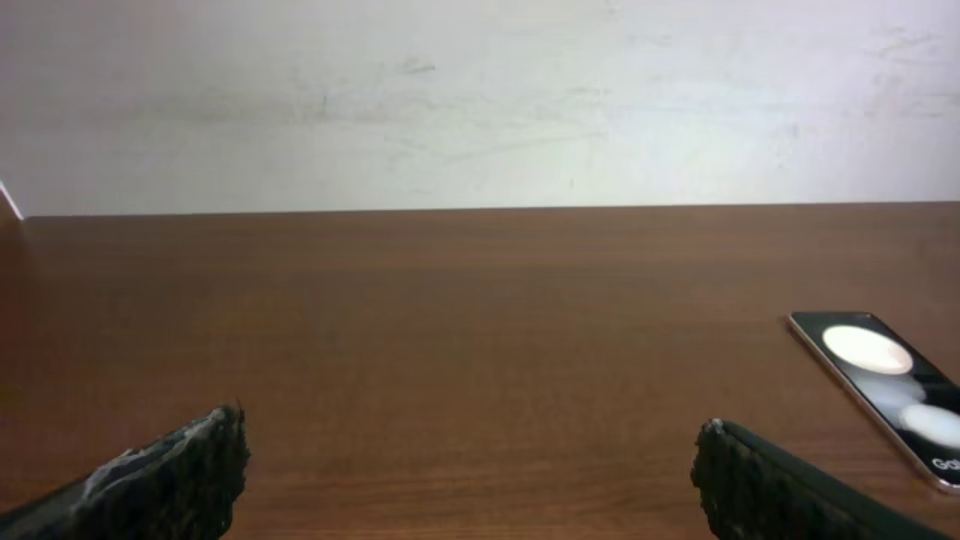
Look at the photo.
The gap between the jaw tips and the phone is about 15.4 inches.
